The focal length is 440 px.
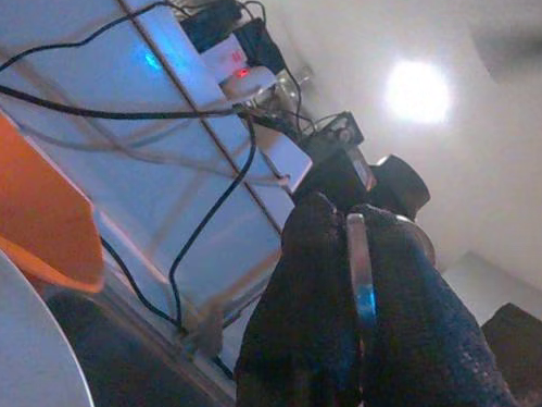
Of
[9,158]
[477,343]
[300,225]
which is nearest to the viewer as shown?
[477,343]

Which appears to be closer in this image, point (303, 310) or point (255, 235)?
point (303, 310)

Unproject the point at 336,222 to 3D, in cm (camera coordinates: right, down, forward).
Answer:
(1.3, 0.4, 8.6)

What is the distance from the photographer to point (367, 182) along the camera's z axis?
2.490 feet

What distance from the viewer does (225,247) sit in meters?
0.603

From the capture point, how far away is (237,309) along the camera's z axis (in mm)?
587

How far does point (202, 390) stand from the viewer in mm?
567

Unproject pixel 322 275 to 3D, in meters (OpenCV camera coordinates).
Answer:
(0.008, 0.012, 0.070)

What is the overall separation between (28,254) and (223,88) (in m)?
0.351

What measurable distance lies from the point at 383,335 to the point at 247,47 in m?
0.551

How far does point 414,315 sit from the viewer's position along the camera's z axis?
0.207 feet

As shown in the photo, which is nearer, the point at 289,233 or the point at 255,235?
the point at 289,233

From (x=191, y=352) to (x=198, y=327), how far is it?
34 millimetres

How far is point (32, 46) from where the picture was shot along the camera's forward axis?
42.8cm

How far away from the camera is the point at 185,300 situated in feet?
1.981

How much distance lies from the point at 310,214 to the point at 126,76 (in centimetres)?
43.6

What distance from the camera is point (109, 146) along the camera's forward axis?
0.500m

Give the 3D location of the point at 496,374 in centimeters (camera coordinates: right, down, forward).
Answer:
(3.2, 2.4, 6.0)

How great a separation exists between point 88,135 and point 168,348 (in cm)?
26.6

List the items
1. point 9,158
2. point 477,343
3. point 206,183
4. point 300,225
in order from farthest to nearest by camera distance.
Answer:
point 206,183
point 9,158
point 300,225
point 477,343

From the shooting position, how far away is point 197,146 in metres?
0.541

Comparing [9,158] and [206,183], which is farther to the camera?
[206,183]
